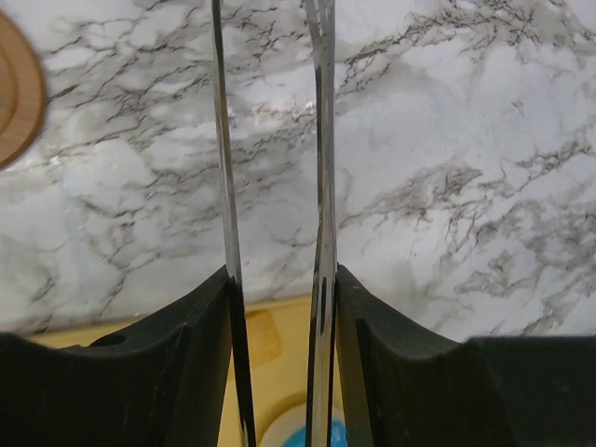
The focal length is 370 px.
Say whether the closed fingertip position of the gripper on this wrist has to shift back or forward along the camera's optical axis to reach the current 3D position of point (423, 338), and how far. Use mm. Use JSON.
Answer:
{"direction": "back", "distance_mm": 74}

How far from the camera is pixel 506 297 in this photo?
333 millimetres

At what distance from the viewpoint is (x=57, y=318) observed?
198 millimetres

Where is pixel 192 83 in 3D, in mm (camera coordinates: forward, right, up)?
(207, -62, 82)

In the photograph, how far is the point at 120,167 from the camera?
0.20 m

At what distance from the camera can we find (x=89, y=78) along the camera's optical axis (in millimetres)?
187

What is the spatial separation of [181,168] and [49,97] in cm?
7.2

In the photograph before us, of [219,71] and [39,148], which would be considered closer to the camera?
[39,148]

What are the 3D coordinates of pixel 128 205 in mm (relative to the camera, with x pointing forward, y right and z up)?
(203, -96, 13)

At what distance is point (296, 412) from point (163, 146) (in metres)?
0.19

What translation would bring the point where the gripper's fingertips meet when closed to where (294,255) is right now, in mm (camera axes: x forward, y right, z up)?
(97, 3, 0)

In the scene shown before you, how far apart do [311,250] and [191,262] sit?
0.261ft

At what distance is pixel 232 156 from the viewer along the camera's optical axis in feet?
0.72

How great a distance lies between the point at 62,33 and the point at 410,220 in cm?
24.3

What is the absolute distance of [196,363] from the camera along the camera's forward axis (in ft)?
0.29

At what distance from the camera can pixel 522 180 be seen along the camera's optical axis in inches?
12.59

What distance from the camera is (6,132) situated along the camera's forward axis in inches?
6.79

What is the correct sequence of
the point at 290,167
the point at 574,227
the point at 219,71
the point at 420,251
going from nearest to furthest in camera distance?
1. the point at 219,71
2. the point at 290,167
3. the point at 420,251
4. the point at 574,227

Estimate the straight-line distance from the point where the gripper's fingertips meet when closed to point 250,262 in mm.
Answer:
90

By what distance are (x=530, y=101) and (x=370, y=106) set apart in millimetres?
162

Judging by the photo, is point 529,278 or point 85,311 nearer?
point 85,311

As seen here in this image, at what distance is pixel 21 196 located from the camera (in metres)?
0.18

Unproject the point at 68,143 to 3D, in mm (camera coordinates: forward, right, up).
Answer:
(188, -121, 44)

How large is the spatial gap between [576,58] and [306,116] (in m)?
0.27

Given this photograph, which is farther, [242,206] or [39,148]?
[242,206]

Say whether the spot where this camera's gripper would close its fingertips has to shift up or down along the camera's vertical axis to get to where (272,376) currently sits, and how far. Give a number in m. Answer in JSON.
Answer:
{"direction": "down", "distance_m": 0.083}

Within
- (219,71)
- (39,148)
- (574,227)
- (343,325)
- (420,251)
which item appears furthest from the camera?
(574,227)
